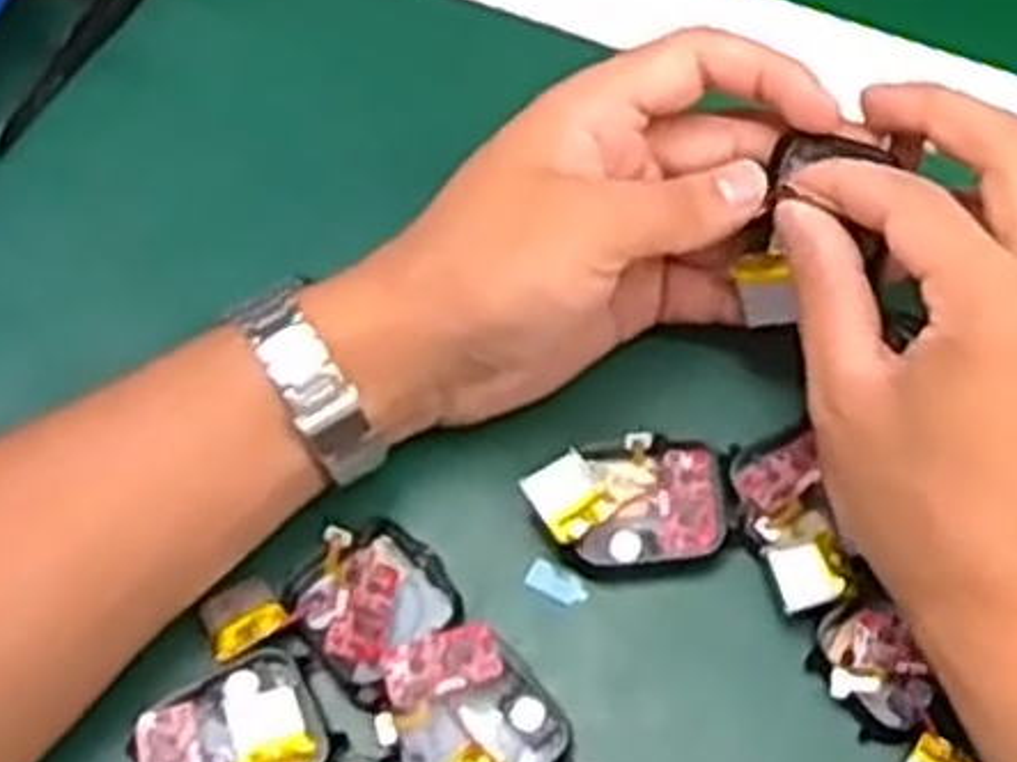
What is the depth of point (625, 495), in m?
0.430
